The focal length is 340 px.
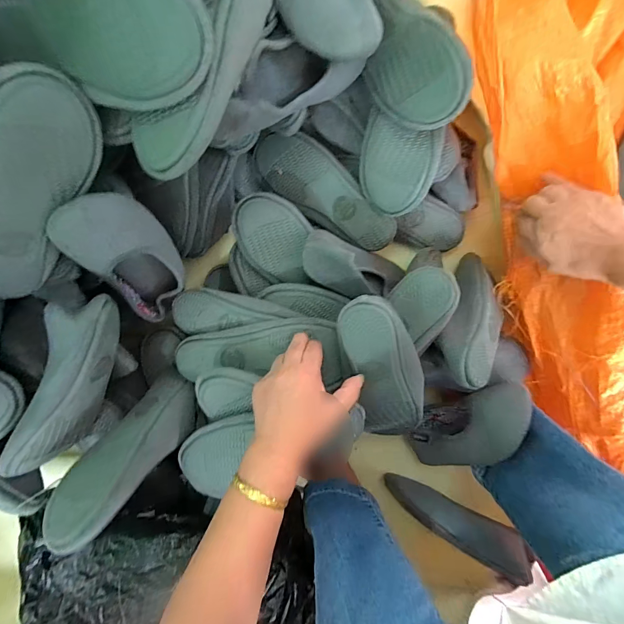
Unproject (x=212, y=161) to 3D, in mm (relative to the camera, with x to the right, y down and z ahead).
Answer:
(-140, -212, 468)

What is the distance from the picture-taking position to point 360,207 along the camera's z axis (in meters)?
0.495

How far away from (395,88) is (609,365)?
41.7 centimetres

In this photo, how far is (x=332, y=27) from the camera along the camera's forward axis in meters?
0.349

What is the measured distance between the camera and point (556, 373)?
47.6 centimetres

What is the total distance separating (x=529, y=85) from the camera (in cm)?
38.1

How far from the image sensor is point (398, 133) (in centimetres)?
44.7

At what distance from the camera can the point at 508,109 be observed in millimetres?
396

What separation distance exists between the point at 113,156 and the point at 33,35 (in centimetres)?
12.8

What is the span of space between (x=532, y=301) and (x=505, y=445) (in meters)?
0.192

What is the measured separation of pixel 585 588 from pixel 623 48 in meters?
0.614

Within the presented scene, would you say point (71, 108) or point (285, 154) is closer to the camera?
point (71, 108)

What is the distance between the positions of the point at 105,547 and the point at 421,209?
2.024 feet

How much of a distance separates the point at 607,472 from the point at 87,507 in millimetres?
518

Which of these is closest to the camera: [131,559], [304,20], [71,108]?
[71,108]

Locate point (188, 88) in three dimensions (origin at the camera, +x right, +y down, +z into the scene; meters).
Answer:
(-0.104, -0.188, 0.278)

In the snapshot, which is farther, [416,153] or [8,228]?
[416,153]

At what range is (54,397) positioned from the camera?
360mm

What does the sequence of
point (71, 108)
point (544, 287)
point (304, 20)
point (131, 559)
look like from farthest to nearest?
point (544, 287) → point (131, 559) → point (304, 20) → point (71, 108)

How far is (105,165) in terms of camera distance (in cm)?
39.2

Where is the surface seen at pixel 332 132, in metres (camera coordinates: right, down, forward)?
(0.027, -0.261, 0.496)

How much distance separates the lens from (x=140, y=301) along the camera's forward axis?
497mm
